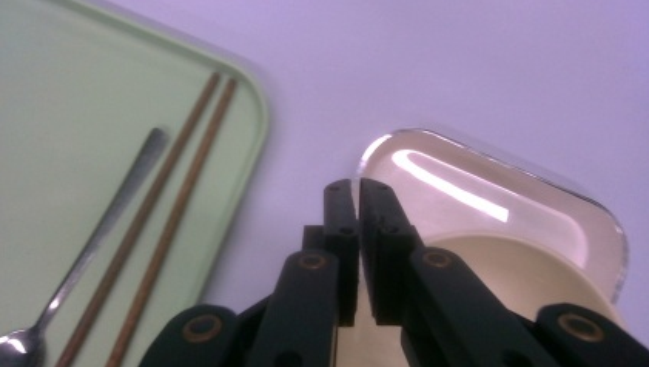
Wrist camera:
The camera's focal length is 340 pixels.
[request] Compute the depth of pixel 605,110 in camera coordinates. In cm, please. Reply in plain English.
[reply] Looking through the camera, pixel 605,110 is about 18.9 centimetres away.
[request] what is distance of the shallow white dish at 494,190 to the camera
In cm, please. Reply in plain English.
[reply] The shallow white dish at 494,190 is at a depth of 19.0 centimetres.
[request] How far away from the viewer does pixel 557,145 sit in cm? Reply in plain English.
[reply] As far as I can tell, pixel 557,145 is 19.1 centimetres from the camera.
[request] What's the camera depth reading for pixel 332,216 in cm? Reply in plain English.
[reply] Seen from the camera, pixel 332,216 lies at a depth of 8.5 centimetres.
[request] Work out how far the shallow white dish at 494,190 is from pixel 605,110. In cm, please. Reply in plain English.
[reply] The Euclidean distance from the shallow white dish at 494,190 to pixel 605,110 measures 7.8 centimetres.
